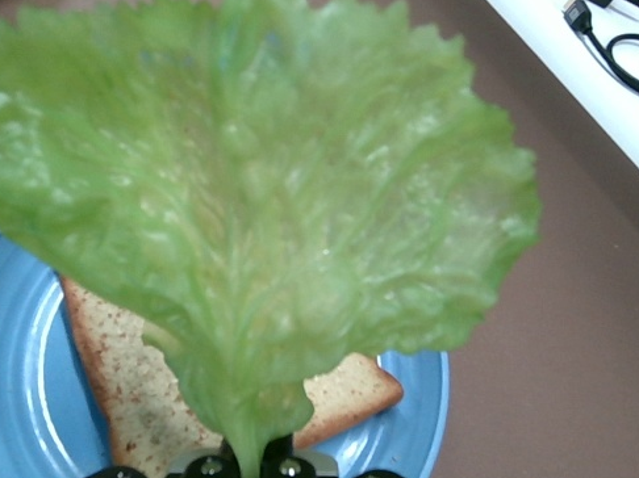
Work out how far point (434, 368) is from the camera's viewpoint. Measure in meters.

0.224 meters

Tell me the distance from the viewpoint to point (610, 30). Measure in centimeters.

50.3 centimeters

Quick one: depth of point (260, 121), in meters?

0.119 meters

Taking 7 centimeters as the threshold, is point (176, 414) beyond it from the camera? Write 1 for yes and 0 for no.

1

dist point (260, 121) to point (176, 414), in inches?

4.4 inches

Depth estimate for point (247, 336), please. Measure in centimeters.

13.2 centimeters

